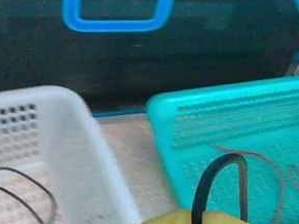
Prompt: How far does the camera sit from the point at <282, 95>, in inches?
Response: Approx. 23.0 in

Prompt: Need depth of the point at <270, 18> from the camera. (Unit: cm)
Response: Approx. 57.3 cm

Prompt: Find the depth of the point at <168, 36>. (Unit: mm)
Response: Approx. 546 mm

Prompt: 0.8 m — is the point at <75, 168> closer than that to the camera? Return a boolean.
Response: True

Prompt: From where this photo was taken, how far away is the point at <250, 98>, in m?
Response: Approx. 0.560 m

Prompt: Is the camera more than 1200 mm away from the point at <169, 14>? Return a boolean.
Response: False

